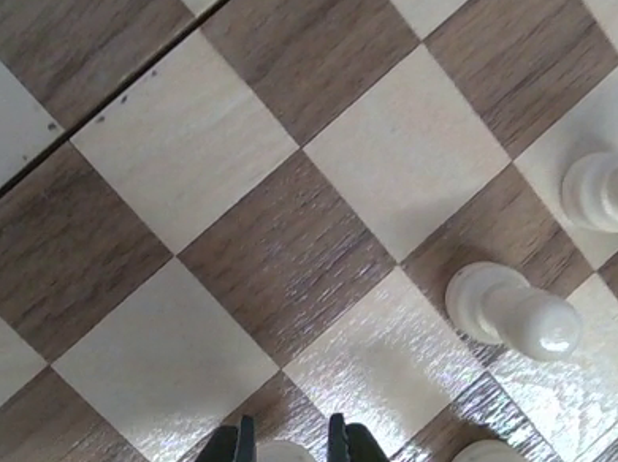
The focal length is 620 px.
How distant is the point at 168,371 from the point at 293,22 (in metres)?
0.07

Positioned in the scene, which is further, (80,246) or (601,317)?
(601,317)

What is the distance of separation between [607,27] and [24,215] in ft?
0.38

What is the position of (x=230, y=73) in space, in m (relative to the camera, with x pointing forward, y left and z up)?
(0.112, 0.014, 0.028)

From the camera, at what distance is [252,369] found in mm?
119

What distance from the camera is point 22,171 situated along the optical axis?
10.8cm

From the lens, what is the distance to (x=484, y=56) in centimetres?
12.0

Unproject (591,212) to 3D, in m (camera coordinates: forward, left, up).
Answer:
(0.120, -0.054, 0.003)

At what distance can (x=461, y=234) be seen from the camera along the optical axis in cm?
12.3

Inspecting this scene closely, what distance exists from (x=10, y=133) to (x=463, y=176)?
3.30 inches

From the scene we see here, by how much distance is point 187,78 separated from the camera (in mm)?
111

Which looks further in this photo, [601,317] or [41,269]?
[601,317]

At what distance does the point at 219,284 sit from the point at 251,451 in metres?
0.04

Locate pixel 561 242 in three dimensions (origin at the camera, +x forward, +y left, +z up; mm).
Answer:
(127, -51, -2)

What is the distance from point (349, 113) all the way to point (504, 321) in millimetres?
47

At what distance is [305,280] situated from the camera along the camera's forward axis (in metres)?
0.12

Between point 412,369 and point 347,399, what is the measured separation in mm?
14

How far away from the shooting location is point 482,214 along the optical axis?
0.406ft

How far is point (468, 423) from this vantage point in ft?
0.42

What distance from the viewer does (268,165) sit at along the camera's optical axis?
0.12 m
